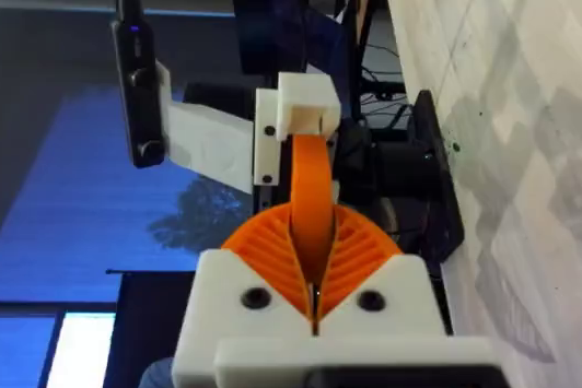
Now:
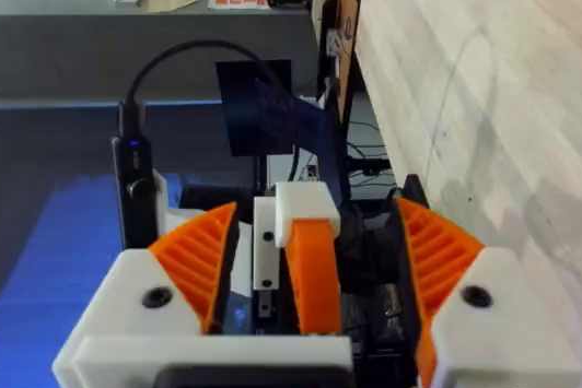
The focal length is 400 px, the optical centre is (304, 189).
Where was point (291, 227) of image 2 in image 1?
[291, 114]
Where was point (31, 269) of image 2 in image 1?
[44, 175]
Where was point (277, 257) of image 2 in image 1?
[277, 153]
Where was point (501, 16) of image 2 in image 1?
out of view
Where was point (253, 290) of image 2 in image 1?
[253, 185]
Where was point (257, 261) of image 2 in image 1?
[258, 156]
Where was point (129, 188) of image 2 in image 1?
[131, 76]
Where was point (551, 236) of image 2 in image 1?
[558, 148]
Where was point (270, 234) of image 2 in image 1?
[272, 128]
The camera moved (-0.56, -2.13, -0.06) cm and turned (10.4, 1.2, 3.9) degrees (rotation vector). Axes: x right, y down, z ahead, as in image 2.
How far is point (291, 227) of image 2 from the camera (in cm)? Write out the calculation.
Match in image 1: (291, 114)
Lens distortion: small
Without the rotation = (291, 114) rotated by (-10.4, -1.2, -3.9) degrees = (280, 189)
Shift in y = 189 − 227 = -38 px
Pixels from centre = 189 − 189 = 0 px
Depth = (focal length × move down − pixels from centre × move ahead) / shift = (400 × (-2.13) − 0 × (-0.06)) / (-38) = (-852 − 0) / (-38) = -852 / (-38) = 22.4 cm
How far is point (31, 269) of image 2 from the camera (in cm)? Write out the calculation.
Match in image 1: (44, 175)
Lens distortion: small
Without the rotation = (44, 175) rotated by (-10.4, -1.2, -3.9) degrees = (30, 267)
Shift in y = 267 − 269 = -2 px, too small to triangulate
Estimated depth ≈ 268.8 cm
